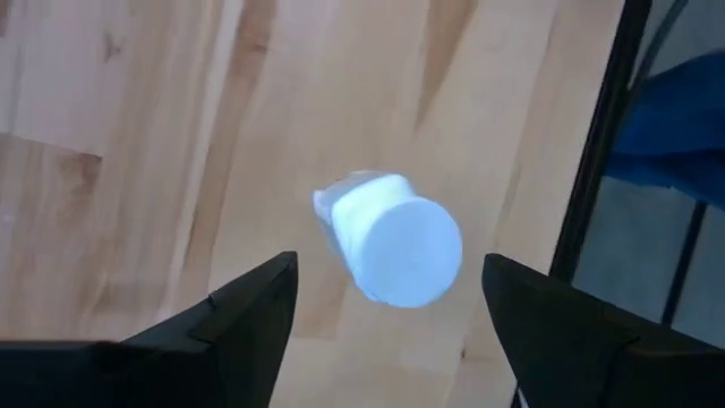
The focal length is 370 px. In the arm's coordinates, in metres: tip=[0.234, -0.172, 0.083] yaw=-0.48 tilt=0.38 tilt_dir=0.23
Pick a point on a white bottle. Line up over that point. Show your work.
White bottle: pixel (391, 230)
Where the gripper would land: (369, 250)
Offset right in the image ≈ 0.008 m
Offset up in the image ≈ 0.006 m
Image right, in the arm's axes = (cos(yaw), sin(yaw)) = (cos(-0.48), sin(-0.48)) = (0.887, -0.462)
Image up, in the arm's axes = (-sin(yaw), cos(yaw)) = (0.462, 0.887)
Move = offset right · image right + offset up · image up = 0.008 · (0.887, -0.462) + 0.006 · (0.462, 0.887) = (0.010, 0.002) m
Target = tip + move = (0.234, -0.172) + (0.010, 0.002) = (0.244, -0.170) m
Length of the move = √(0.010² + 0.002²) = 0.010 m
Lined up to begin with (within 0.02 m)? 0.010 < 0.02, so yes
